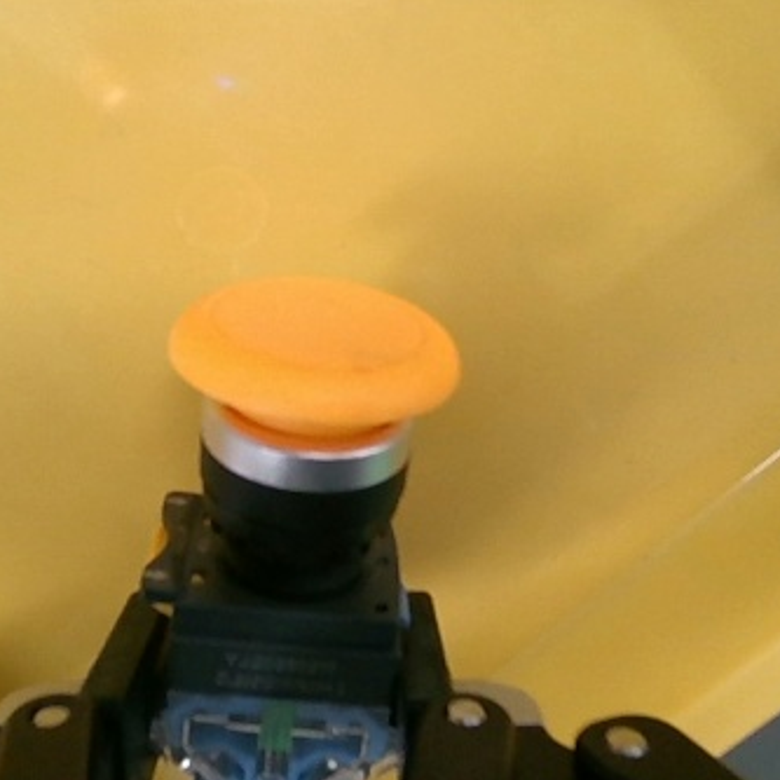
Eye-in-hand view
the orange-yellow-capped button measured width (cm)	3.9
range to the orange-yellow-capped button (cm)	11.9
